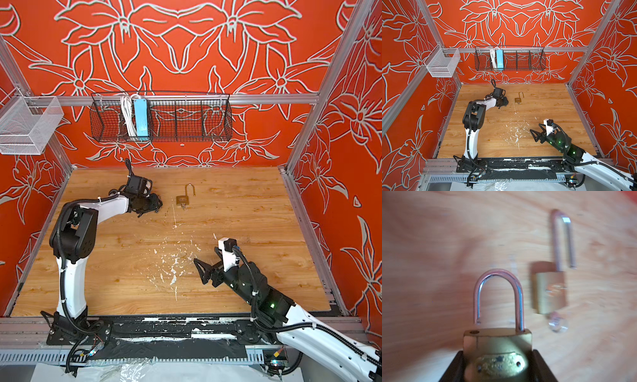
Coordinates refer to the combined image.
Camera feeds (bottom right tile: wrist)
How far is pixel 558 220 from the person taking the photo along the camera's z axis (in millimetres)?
197

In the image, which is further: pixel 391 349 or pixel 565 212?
pixel 565 212

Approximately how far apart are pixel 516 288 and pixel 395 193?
108mm

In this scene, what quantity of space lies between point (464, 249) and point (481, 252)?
1.8 centimetres

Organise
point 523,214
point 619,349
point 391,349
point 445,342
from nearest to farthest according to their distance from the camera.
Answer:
point 391,349 → point 445,342 → point 523,214 → point 619,349

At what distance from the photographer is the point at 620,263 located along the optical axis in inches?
13.37

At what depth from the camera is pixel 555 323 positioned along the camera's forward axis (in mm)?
187

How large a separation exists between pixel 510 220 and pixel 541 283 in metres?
0.075

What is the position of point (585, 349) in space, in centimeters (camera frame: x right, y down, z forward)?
(12.4, 9.8, 23.1)

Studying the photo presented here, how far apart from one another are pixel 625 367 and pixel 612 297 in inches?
6.40

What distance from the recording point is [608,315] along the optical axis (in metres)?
0.289

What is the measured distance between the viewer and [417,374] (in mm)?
90

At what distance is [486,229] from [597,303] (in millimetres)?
245

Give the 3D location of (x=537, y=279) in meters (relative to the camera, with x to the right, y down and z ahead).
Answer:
(0.031, -0.008, 0.150)

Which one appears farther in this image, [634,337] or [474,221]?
[634,337]

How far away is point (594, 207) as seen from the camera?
0.268 meters

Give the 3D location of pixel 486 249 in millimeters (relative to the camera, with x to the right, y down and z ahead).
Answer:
(-23, -35, 126)

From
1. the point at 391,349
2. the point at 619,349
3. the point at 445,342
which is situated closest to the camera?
the point at 391,349

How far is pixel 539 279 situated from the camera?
149 millimetres

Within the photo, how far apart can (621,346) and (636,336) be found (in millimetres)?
107

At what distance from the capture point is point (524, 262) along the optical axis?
15.5cm

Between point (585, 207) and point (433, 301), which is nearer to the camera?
point (433, 301)

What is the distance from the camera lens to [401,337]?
0.085 meters
